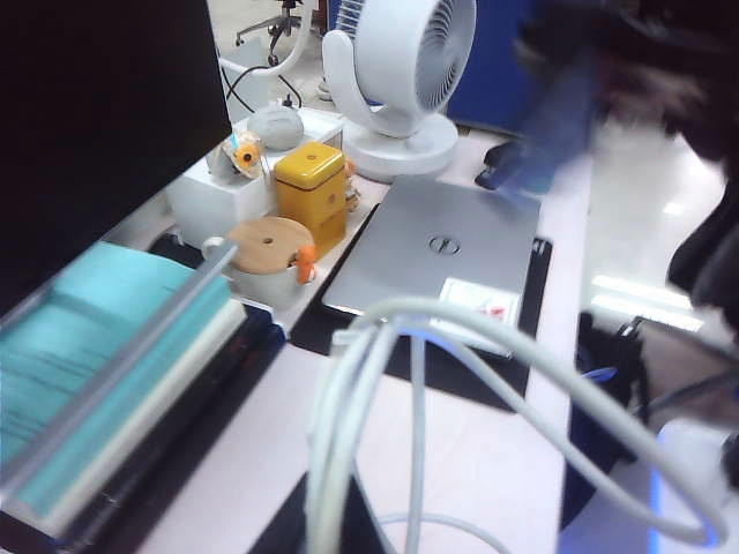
the yellow tin at x=311, y=184 distance from lens = 63.8 cm
3D distance between pixel x=51, y=200 and the yellow tin at x=311, y=184 = 30.2 cm
depth of the laptop at x=445, y=247 = 71.4 cm
the fan at x=400, y=69 distance to camera = 72.9 cm
pixel x=38, y=331 to the laptop at x=445, y=247 straight line = 47.2 cm
straight-line distance pixel x=333, y=218 to the fan at x=400, y=69 = 22.9 cm
closer to camera (pixel x=51, y=200 vs pixel x=559, y=161) = Pixel x=559, y=161
farther from camera (pixel x=38, y=331 vs pixel x=247, y=30) = Pixel x=247, y=30
